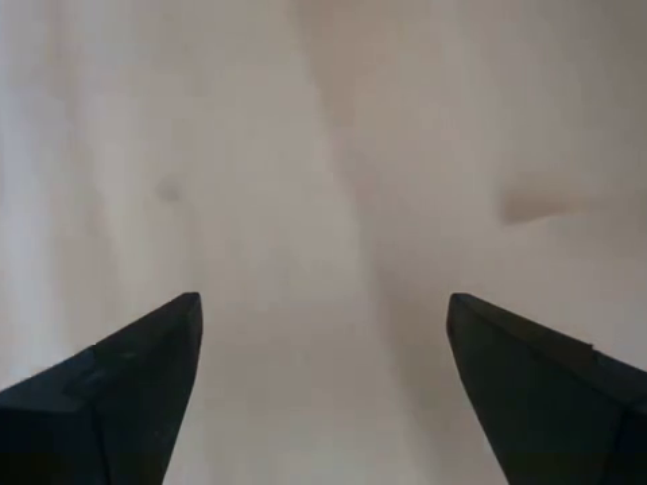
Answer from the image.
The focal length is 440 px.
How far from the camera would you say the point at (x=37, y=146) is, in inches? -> 6.9
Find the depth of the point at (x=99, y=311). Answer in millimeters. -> 163
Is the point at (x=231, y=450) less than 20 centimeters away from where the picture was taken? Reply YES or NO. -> YES
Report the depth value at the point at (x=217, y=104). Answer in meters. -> 0.170
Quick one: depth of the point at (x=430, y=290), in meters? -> 0.152
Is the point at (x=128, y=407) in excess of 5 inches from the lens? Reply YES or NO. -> NO
